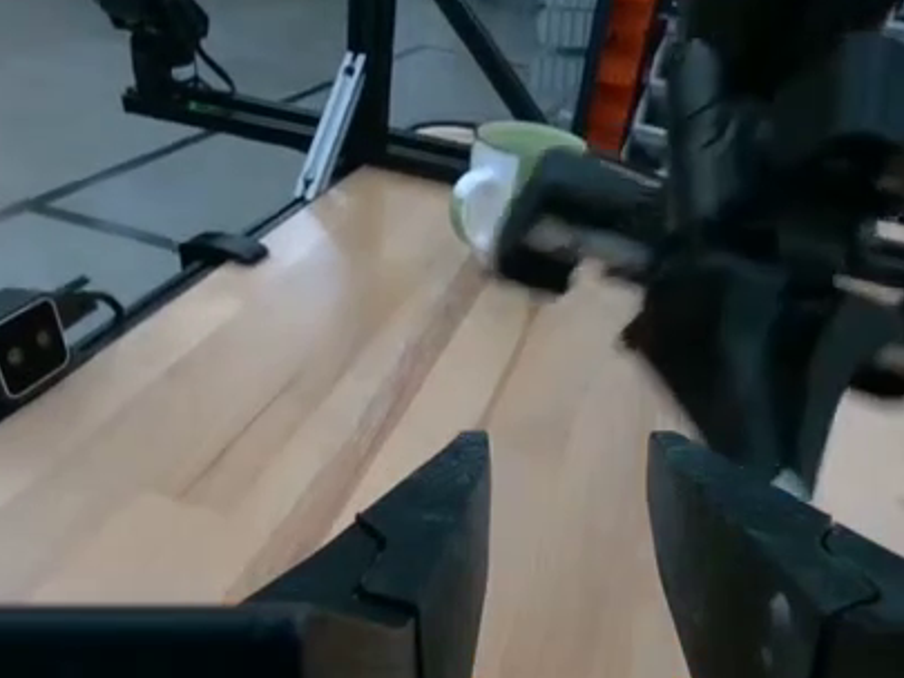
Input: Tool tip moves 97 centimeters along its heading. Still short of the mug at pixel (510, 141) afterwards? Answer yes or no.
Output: no
